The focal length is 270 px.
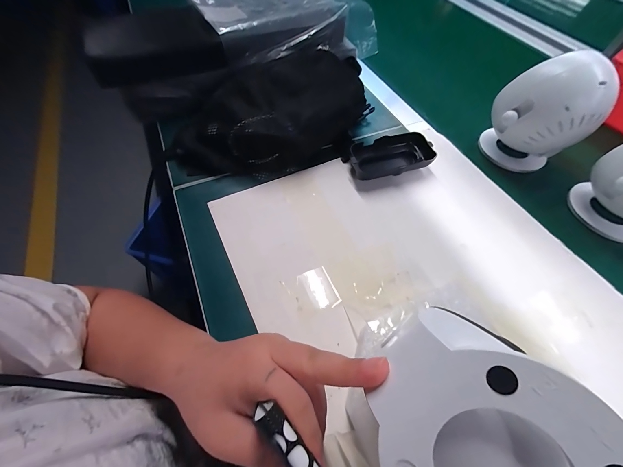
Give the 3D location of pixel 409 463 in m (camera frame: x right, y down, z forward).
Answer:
(0.043, 0.101, 0.117)

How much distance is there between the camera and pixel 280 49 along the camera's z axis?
0.39 meters

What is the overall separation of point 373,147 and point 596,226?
298 millimetres

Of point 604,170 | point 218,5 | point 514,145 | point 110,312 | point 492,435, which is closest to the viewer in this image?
point 492,435

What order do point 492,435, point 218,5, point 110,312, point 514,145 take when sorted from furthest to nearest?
point 218,5, point 514,145, point 110,312, point 492,435

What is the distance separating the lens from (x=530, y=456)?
11.2 centimetres

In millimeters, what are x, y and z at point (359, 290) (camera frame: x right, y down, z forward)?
(49, 58, 272)

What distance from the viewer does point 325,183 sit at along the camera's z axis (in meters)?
0.35

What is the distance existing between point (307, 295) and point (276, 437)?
0.15 m

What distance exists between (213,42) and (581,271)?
1.708 feet

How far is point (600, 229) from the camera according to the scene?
33.8cm

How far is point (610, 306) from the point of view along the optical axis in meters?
0.27

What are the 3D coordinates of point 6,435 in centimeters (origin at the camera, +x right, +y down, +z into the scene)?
(-16.2, 10.7, 14.2)

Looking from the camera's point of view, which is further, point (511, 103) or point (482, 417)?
point (511, 103)

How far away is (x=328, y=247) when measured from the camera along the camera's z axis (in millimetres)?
298

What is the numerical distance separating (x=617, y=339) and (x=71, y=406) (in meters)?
0.45

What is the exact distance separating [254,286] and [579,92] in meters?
0.40

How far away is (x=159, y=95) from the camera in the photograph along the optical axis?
1.186 ft

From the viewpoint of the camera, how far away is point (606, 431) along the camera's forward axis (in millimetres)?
94

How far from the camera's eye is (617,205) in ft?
0.96

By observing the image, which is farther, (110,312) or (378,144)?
(378,144)

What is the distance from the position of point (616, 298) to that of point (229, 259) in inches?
15.81

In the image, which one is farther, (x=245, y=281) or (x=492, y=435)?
(x=245, y=281)
